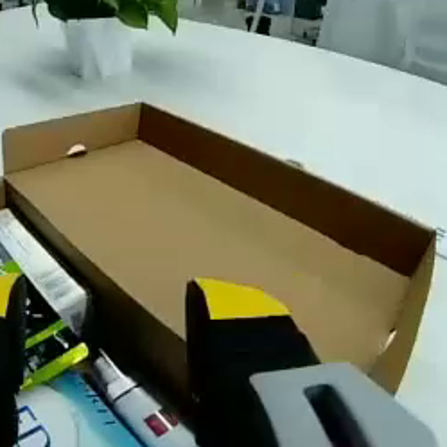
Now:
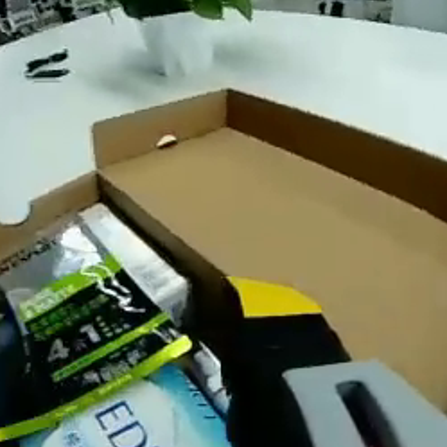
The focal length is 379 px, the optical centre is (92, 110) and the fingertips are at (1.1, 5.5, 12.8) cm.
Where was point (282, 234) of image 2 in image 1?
[182, 253]
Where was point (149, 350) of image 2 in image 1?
[49, 356]
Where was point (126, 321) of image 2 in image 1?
[28, 327]
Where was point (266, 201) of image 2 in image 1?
[169, 219]
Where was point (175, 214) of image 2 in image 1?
[76, 225]
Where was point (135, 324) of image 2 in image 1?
[36, 329]
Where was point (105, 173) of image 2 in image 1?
[12, 179]
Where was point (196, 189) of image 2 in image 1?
[101, 200]
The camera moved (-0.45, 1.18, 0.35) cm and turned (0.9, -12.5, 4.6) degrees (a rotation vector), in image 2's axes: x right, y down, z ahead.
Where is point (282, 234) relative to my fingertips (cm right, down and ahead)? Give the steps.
Match in image 1: (182, 253)
Lens distortion: too large to triangulate
Depth: about 19.5 cm
Right of the camera: about 11.2 cm
Down from the camera: about 7.3 cm
Offset = (right, down, depth) - fingertips = (11.2, 7.3, 19.5) - (1.1, 5.5, 12.8) = (10.1, 1.8, 6.7) cm
Is that point where the fingertips would close? no
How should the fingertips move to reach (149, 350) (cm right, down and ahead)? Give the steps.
Match in image 1: (49, 356)
Lens distortion: too large to triangulate
Depth: about 16.2 cm
Right of the camera: about 2.9 cm
Down from the camera: about 12.2 cm
Offset = (right, down, depth) - fingertips = (2.9, 12.2, 16.2) - (1.1, 5.5, 12.8) = (1.8, 6.7, 3.4) cm
Is that point where the fingertips would close? no
